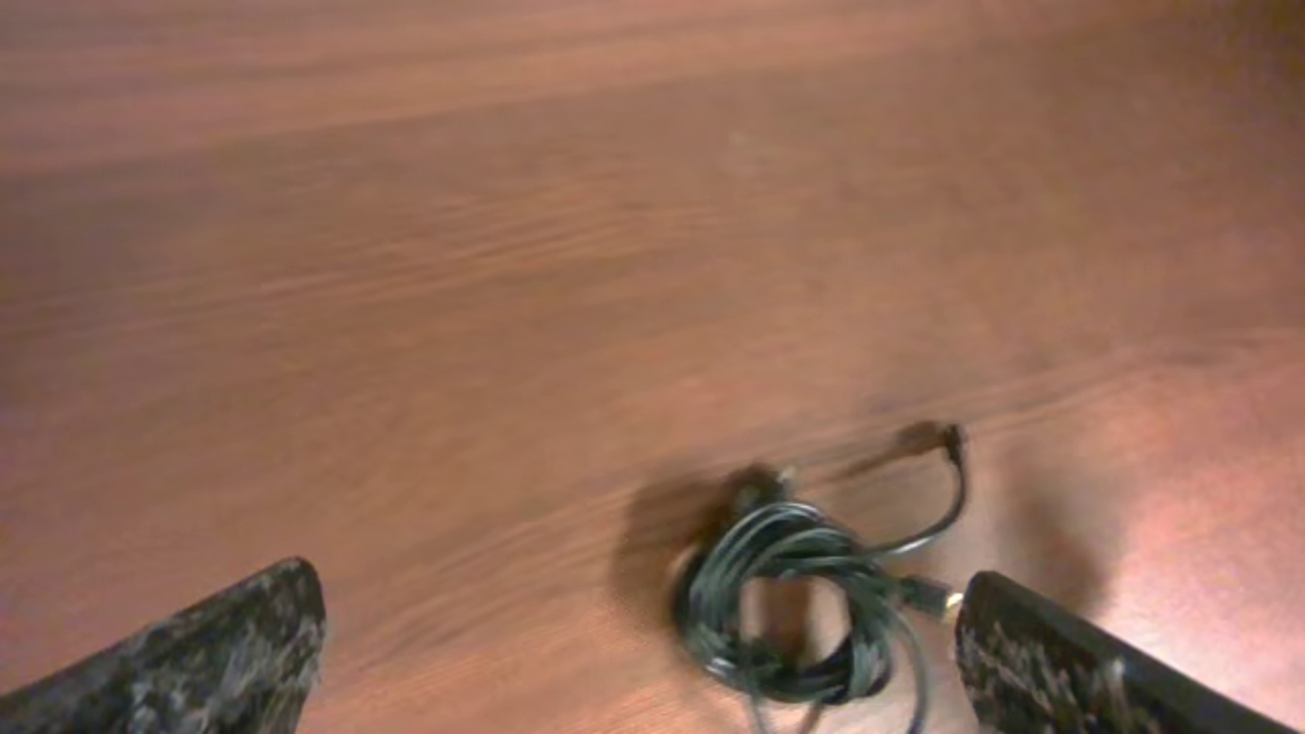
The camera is 13.5 in above the table.
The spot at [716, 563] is 1.3 in above the table.
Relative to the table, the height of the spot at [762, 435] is 0.0 in.
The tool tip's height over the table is 9.6 in.
